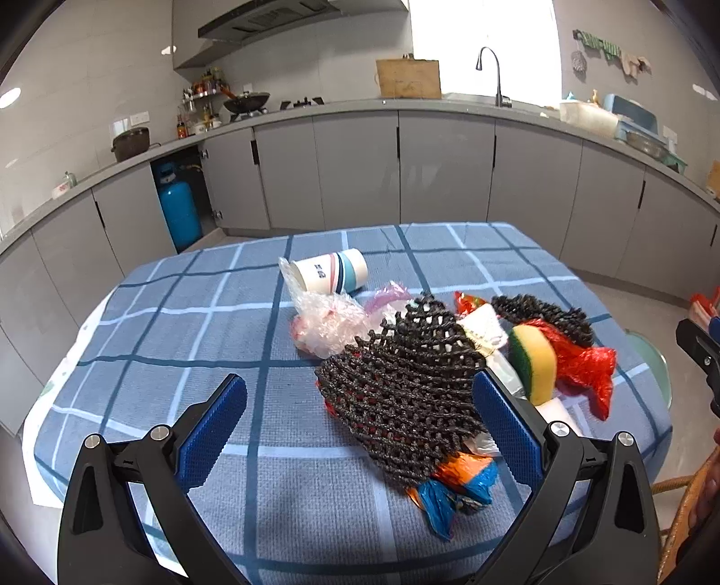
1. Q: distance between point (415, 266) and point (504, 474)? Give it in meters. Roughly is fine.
0.32 m
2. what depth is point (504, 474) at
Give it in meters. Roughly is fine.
0.17 m
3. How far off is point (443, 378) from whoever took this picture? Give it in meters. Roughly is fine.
0.18 m
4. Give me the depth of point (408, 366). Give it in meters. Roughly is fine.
0.19 m
